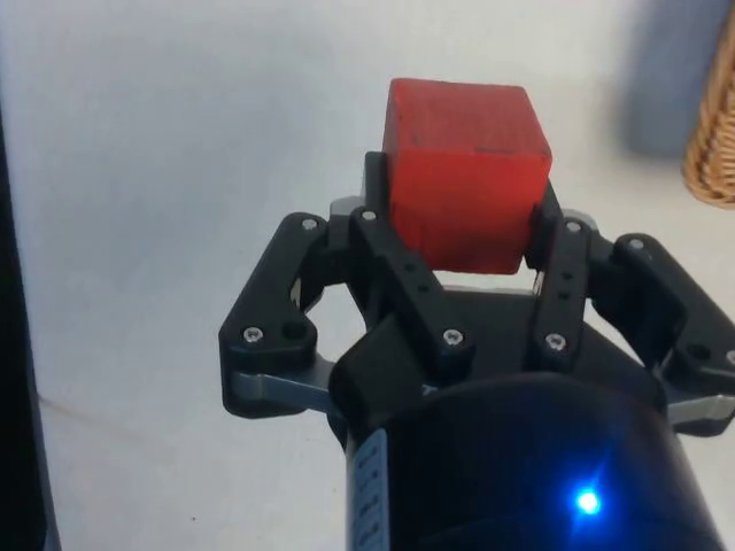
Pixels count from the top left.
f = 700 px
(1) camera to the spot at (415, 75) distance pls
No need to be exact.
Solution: about 0.39 metres
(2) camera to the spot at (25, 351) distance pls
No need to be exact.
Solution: about 0.51 metres
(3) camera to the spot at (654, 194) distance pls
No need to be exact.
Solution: about 0.45 metres
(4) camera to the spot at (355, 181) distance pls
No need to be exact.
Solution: about 0.43 metres
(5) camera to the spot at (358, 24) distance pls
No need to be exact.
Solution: about 0.37 metres
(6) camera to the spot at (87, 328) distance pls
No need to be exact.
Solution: about 0.50 metres
